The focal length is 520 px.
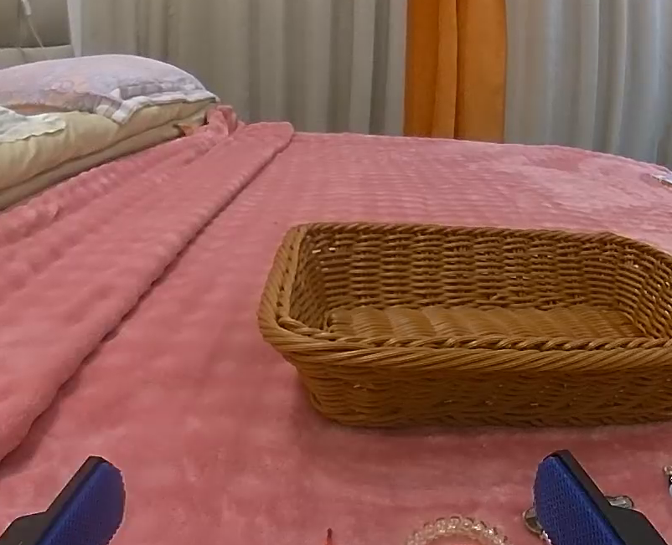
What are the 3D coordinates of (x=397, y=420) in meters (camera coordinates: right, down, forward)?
(0.030, 0.072, 0.243)

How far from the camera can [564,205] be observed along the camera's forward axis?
0.710 meters

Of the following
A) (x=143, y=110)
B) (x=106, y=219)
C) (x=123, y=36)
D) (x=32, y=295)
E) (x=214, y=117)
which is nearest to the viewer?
(x=32, y=295)

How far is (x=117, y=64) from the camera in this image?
3.194 feet

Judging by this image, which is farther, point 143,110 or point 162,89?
point 162,89

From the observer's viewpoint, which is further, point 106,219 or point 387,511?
point 106,219

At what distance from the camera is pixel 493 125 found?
1.996 metres

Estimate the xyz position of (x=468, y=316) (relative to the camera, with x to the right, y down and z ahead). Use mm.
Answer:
(94, 30, 355)

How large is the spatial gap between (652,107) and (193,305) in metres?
2.263

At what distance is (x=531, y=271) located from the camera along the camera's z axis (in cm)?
37.3

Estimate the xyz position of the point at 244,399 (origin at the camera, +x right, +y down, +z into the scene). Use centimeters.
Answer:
(-4.9, 6.8, 26.8)

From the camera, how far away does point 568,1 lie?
70.76 inches

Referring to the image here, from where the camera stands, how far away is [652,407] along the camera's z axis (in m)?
0.239

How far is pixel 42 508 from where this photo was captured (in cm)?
18.0

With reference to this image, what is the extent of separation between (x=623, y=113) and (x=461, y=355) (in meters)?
2.221

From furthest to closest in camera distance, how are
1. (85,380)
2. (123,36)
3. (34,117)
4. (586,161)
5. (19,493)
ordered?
(123,36) → (586,161) → (34,117) → (85,380) → (19,493)

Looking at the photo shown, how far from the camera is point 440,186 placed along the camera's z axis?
31.15 inches

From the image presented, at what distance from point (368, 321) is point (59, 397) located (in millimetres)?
205

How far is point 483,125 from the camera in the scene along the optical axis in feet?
6.547

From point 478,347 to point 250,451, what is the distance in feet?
0.375

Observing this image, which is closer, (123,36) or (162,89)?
(162,89)

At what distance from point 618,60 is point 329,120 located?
1.273 metres

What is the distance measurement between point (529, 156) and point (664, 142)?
1305 millimetres
